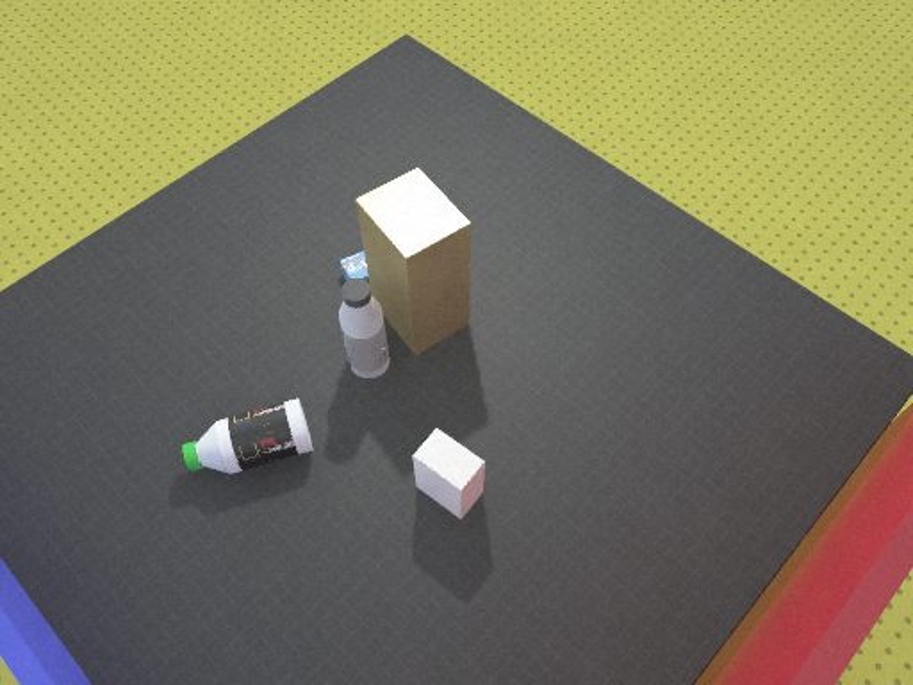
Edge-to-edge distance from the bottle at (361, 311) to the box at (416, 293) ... 0.025 metres
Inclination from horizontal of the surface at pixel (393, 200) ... 0 deg
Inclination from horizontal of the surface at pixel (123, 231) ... 0 deg
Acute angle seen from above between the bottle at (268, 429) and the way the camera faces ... 72 deg
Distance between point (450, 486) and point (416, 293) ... 0.210 metres
